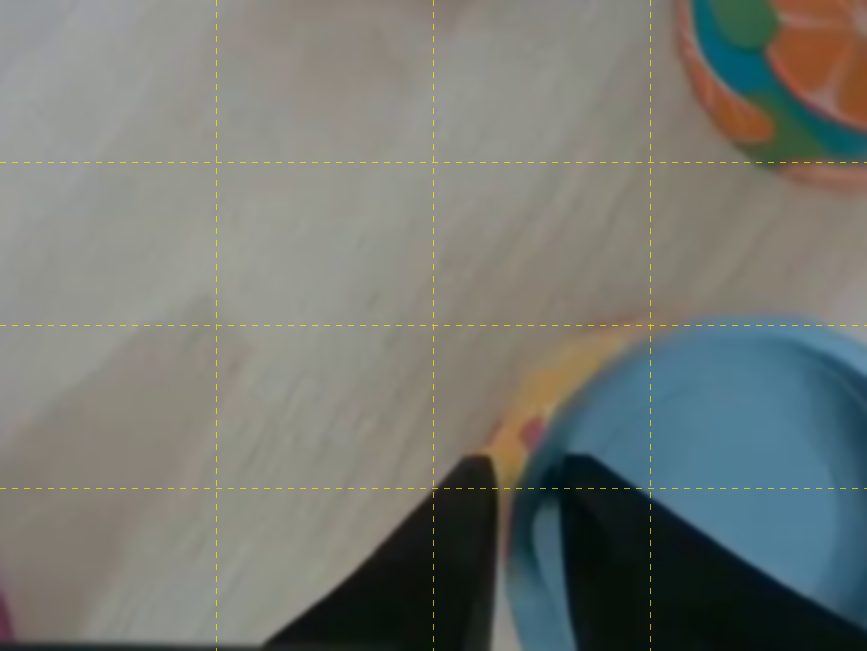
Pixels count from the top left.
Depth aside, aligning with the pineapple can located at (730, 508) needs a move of 3.1 centimetres to the right and 0.6 centimetres down.
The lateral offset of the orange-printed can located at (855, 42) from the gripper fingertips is 4.0 centimetres to the right.
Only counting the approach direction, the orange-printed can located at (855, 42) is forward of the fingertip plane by 0.6 centimetres.
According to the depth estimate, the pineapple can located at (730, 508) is 11.4 centimetres from the camera.
